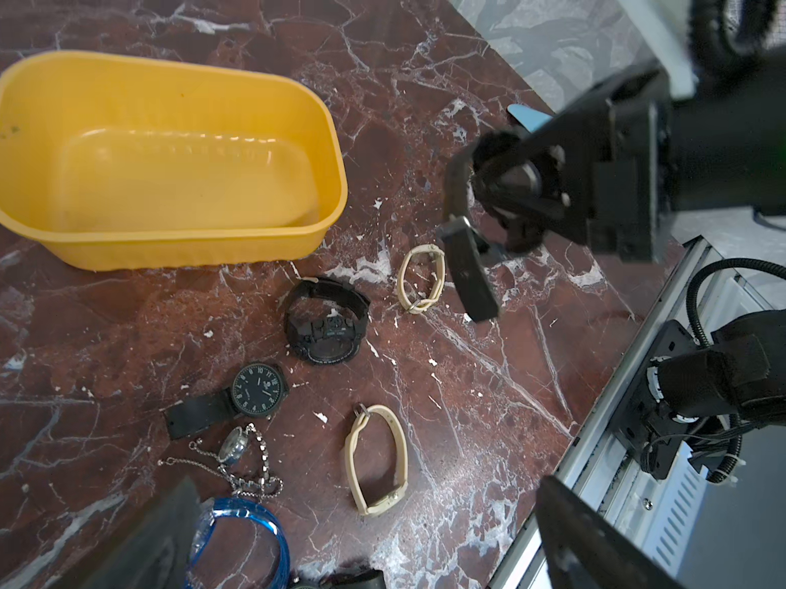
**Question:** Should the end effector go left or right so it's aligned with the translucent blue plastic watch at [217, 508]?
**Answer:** Left.

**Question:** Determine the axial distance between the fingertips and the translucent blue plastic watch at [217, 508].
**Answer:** 7.5 centimetres.

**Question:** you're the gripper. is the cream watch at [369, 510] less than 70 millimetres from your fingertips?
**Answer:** Nope.

